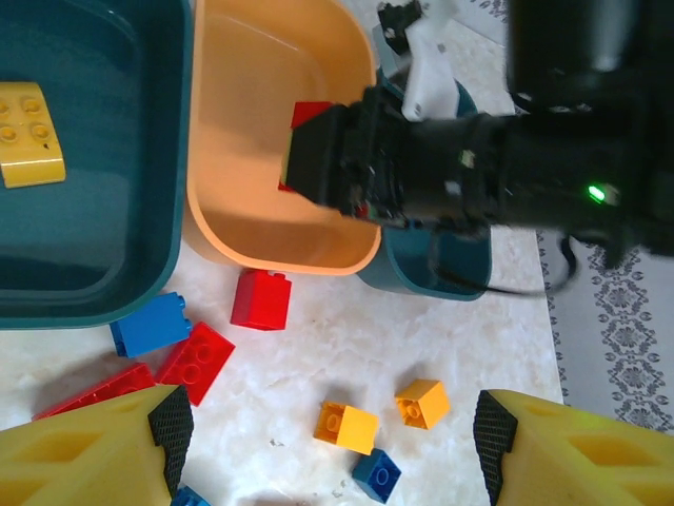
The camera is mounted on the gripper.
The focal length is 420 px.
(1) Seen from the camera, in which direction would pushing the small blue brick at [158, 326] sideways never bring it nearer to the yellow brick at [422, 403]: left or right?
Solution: left
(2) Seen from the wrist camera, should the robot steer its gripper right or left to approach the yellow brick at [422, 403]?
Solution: right
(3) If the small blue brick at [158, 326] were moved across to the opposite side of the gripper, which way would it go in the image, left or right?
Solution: right
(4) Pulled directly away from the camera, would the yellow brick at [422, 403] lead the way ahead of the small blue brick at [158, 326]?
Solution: yes
